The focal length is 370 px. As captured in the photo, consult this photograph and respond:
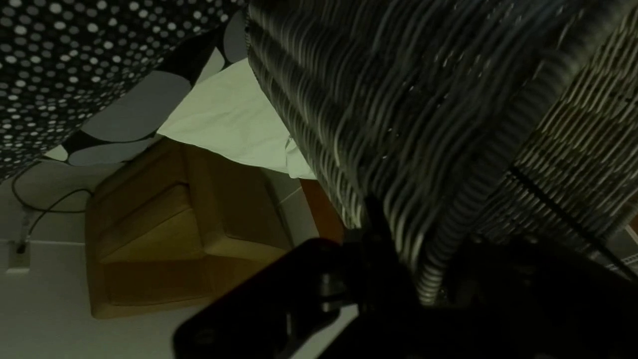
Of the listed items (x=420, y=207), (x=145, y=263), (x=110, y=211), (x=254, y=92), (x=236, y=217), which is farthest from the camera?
(x=145, y=263)

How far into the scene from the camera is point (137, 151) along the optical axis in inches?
17.76

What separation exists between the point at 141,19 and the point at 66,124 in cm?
10.4

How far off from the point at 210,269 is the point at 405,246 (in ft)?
6.538

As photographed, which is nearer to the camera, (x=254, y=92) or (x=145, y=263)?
(x=254, y=92)

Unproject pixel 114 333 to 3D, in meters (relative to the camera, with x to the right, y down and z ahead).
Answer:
(-0.929, 0.686, 1.649)

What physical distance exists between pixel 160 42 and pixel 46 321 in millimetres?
1813

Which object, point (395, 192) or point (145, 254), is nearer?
point (395, 192)

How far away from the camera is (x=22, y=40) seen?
17.5cm

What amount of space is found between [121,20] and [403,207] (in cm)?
17.3

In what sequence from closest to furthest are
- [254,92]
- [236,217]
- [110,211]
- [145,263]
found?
1. [254,92]
2. [236,217]
3. [110,211]
4. [145,263]

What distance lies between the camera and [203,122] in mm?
573

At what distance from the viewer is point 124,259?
5.420ft

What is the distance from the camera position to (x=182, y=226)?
1.530 meters

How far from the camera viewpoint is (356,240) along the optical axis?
0.133m

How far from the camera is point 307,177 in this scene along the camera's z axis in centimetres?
81.1

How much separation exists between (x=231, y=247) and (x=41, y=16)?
1.294 meters

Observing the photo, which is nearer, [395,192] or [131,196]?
[395,192]

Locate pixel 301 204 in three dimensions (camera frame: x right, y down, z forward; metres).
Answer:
(-0.108, 0.127, 1.972)

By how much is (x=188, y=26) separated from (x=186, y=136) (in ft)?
1.330

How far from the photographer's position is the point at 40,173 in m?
1.554

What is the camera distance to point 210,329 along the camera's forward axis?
8.4 centimetres

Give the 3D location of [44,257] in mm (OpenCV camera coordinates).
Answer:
(-1247, 344, 1648)
